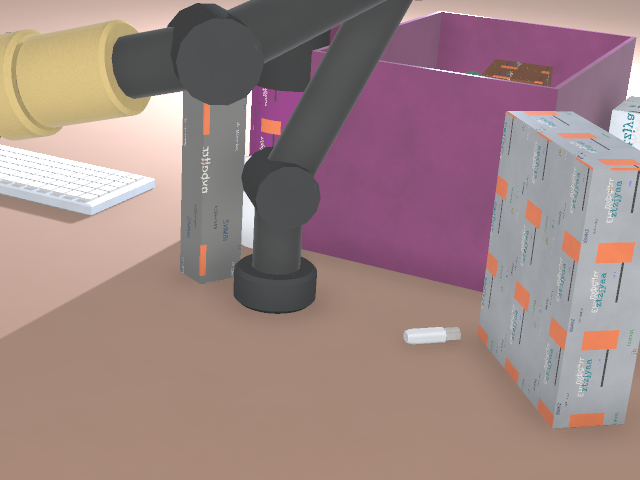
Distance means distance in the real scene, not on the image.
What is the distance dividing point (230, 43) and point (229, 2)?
2.170 meters

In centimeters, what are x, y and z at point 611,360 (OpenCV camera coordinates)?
(22.8, 9.4, 84.4)

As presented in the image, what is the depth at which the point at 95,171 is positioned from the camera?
4.437 feet

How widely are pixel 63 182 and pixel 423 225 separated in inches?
18.14

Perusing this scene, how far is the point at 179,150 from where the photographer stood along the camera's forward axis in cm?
152.4

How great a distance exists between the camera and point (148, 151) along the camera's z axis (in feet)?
4.952

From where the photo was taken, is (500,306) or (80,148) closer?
(500,306)

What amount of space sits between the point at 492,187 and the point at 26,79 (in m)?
0.480

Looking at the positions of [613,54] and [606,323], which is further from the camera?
[613,54]

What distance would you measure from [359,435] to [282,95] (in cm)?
51.2

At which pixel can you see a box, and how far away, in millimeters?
(565, 267), 827 millimeters

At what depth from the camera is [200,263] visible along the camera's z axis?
3.521 feet

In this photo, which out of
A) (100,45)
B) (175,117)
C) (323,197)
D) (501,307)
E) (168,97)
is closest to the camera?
(100,45)

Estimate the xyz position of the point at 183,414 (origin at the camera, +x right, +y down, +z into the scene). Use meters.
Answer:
(-0.107, 0.136, 0.841)

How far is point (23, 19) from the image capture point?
2421 mm

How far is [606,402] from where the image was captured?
0.858 meters

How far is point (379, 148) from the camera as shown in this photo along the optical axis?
1.114 m

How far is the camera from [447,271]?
1120 mm
